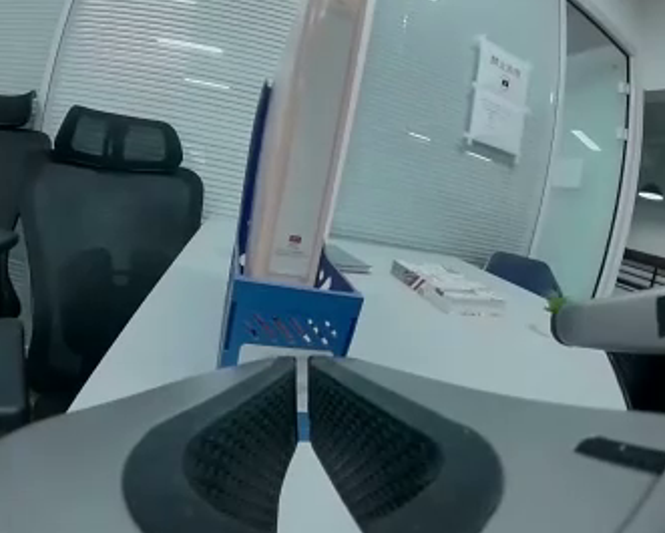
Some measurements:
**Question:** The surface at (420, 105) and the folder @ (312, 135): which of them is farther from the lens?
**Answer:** surface at (420, 105)

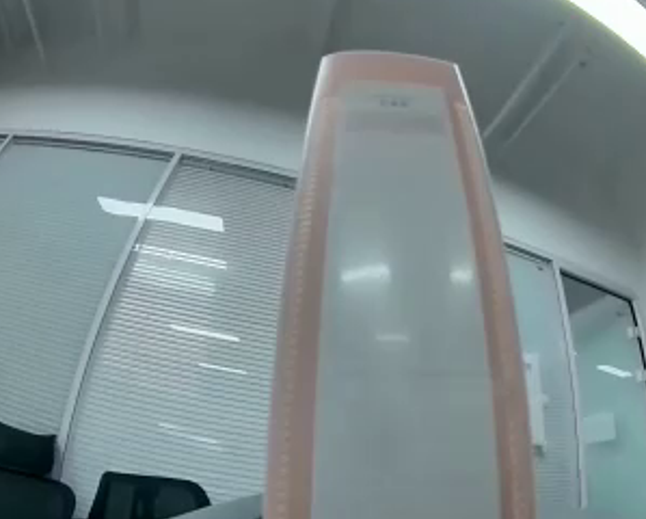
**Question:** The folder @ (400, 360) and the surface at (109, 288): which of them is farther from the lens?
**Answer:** surface at (109, 288)

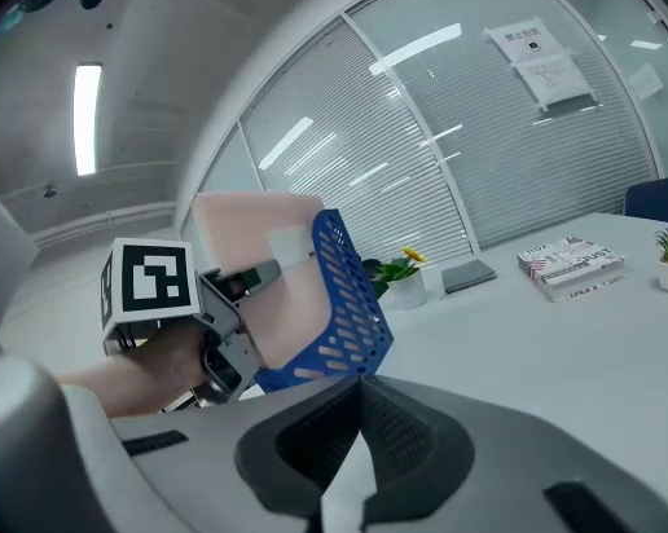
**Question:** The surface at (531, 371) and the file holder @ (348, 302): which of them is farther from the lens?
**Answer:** file holder @ (348, 302)

